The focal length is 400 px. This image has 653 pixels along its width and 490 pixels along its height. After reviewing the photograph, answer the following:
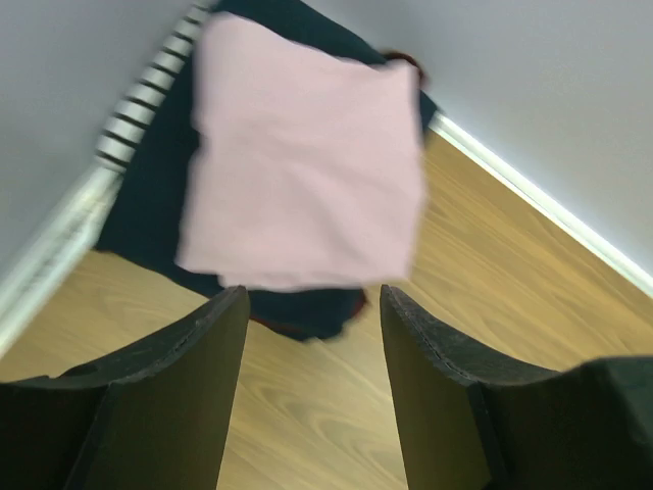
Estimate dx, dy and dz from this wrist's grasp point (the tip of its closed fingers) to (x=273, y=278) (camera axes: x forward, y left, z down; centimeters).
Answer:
(16.5, 3.8, 0.5)

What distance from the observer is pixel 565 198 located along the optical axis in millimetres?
430

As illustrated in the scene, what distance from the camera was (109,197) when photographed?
349mm

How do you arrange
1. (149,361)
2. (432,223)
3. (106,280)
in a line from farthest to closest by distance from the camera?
(432,223) > (106,280) > (149,361)

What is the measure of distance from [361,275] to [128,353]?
0.800 feet

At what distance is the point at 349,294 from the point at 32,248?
0.897ft

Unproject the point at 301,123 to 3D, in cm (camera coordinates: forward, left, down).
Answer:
(29.8, 2.1, -9.5)

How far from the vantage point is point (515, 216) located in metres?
0.435

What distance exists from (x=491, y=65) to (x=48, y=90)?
33.8 cm

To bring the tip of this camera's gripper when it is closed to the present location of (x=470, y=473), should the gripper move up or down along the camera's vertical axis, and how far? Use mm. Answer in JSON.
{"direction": "down", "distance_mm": 20}

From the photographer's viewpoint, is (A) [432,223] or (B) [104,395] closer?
(B) [104,395]

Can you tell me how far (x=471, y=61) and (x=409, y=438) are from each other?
0.343m

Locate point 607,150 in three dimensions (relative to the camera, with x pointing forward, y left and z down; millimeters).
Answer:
(344, -242, -87)

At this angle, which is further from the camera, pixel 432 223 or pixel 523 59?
pixel 432 223

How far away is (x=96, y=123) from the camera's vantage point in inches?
12.81

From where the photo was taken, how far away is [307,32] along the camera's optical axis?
321 mm

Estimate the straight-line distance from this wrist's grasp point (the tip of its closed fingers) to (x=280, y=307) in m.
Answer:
0.190

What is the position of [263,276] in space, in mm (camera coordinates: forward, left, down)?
(310, 51, 20)

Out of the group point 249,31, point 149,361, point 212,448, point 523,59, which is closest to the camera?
point 149,361

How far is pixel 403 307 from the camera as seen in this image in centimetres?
11.6

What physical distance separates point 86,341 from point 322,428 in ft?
0.715

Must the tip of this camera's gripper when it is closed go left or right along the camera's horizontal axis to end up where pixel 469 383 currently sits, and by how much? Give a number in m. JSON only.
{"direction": "right", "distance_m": 0.026}

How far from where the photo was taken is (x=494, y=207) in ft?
1.413

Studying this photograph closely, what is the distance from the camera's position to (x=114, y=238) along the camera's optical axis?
31.2 centimetres

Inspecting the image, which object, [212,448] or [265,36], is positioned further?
[265,36]

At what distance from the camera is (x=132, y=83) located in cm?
33.7

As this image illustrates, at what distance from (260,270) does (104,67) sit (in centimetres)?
19.0
